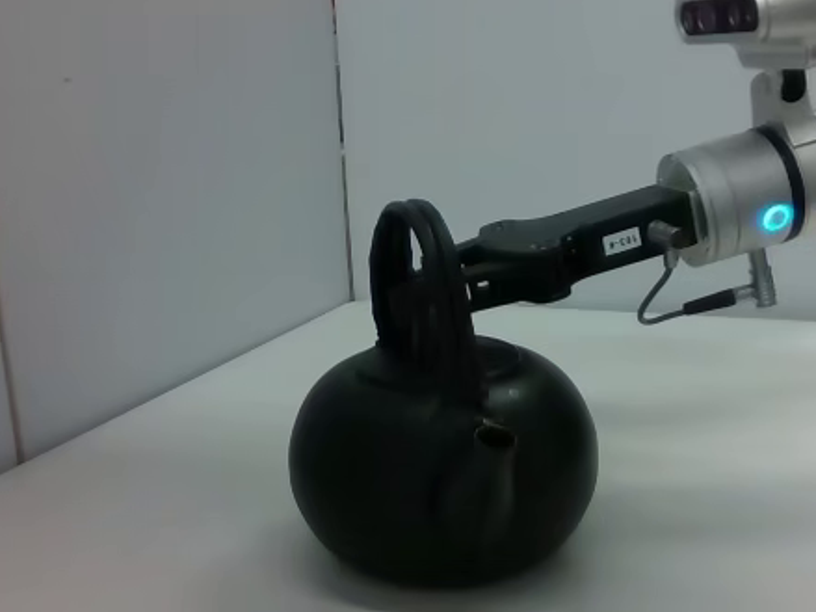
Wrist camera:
The spout at x=480, y=492 less wide than 2 inches?
(1) No
(2) Yes
2
Please estimate how far the spout at x=480, y=492 lies from the arched handle at x=422, y=309.
(1) 3 inches
(2) 5 inches
1
Need depth of the spout at x=480, y=492 from the camera.
(1) 17 inches
(2) 8 inches
(3) 4 inches
1
How far from the camera would you say the teapot at x=443, y=452 is?
(1) 17 inches
(2) 10 inches
1
What depth does the camera see the arched handle at x=422, y=309 at?
(1) 17 inches
(2) 8 inches
1
